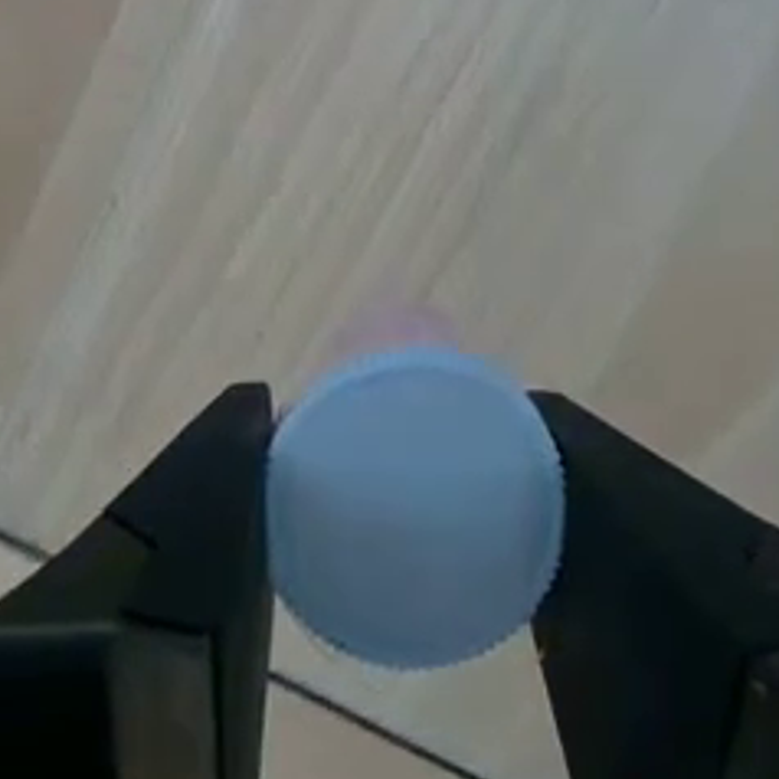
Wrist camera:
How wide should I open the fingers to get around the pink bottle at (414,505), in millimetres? Maybe 27 millimetres.
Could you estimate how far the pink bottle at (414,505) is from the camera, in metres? 0.090 metres.
